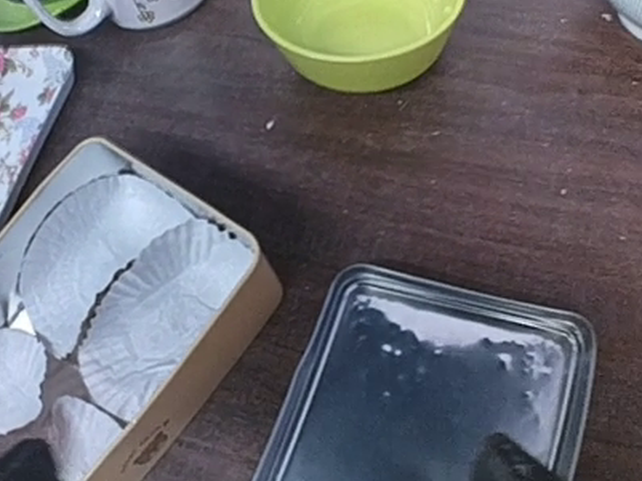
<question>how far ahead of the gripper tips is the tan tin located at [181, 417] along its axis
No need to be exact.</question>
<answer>Approximately 9cm</answer>
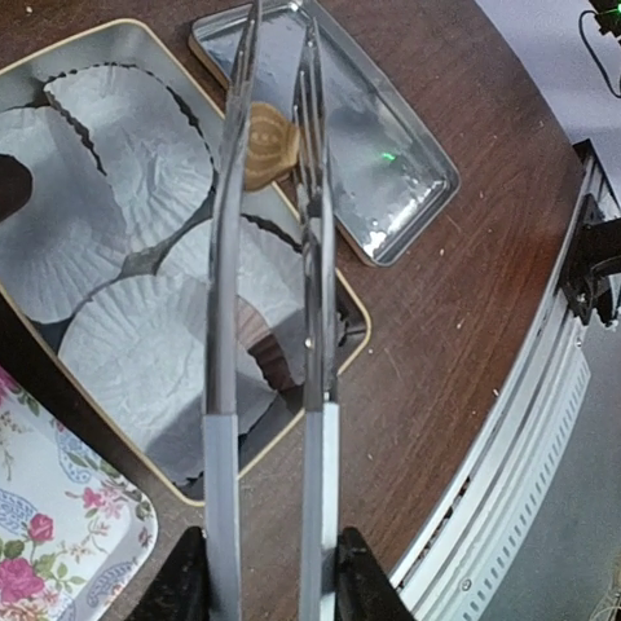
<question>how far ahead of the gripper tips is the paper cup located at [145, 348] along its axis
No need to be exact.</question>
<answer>Approximately 11cm</answer>
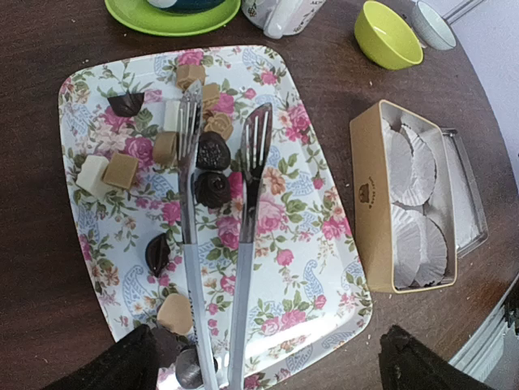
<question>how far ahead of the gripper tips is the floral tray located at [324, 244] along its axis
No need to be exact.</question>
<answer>Approximately 14cm</answer>
